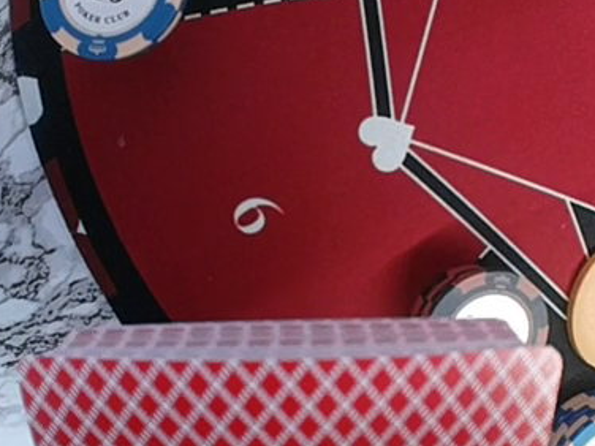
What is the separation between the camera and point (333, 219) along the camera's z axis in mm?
154

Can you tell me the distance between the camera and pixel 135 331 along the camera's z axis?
0.205 feet

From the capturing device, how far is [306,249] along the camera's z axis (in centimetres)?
15.5

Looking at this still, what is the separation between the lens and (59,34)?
125 mm

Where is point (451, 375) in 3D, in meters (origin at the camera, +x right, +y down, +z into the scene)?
(0.017, 0.016, 0.054)

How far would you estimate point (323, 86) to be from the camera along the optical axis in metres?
0.148

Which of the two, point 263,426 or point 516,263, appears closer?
point 263,426

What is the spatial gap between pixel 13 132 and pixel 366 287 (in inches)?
4.64

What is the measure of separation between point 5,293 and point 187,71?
0.301ft

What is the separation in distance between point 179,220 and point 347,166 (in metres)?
0.051

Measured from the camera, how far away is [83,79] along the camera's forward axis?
143 millimetres

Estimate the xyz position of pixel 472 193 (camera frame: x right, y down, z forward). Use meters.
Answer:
(0.052, -0.009, 0.155)

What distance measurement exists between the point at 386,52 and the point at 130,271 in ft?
0.323

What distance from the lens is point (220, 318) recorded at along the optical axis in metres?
0.157

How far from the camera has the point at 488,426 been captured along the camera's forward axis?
0.181 ft

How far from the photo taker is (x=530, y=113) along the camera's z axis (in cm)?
15.2

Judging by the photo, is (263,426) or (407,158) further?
(407,158)

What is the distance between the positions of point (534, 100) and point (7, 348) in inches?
7.40

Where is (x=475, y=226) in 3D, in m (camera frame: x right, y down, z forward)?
(0.054, 0.001, 0.156)

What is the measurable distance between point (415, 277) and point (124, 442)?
11.7 centimetres
